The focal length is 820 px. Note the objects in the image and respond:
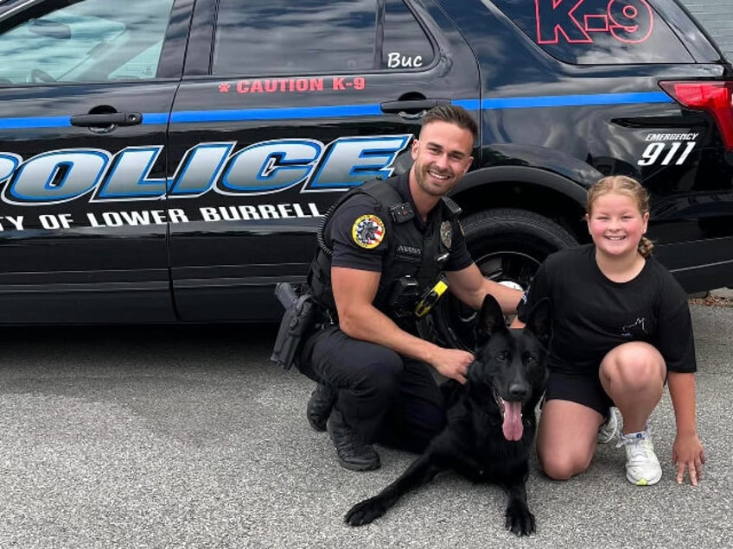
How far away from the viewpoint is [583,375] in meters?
2.85

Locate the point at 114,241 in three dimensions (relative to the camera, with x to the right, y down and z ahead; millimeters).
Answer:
(-1044, -138, 3383)

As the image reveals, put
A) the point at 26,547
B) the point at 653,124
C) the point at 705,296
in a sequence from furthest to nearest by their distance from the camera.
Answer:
the point at 705,296, the point at 653,124, the point at 26,547

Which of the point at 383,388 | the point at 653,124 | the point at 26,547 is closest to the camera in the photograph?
the point at 26,547

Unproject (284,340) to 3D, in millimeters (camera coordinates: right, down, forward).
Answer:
(-291, 236, 2912)

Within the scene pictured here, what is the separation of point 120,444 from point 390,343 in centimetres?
109

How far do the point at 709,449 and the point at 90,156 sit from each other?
2633 mm

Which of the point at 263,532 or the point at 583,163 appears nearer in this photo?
the point at 263,532

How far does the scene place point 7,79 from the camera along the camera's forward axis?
345 centimetres

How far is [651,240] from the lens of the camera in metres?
3.34

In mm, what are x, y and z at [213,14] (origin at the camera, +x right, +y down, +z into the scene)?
(-647, -1100, 3445)

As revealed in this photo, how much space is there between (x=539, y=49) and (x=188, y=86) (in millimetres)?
1461

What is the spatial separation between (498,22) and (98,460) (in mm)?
2317

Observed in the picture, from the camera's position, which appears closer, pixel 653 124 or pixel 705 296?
pixel 653 124

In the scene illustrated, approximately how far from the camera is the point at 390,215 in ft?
9.14

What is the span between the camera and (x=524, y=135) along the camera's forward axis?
3322 mm

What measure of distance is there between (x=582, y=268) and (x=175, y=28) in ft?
6.45

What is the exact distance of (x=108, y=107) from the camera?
3.35m

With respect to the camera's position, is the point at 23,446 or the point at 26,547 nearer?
the point at 26,547

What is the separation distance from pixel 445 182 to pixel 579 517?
3.77 ft

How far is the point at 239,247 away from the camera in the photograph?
134 inches

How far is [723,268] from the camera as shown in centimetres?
344

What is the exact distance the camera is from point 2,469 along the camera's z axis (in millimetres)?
2787
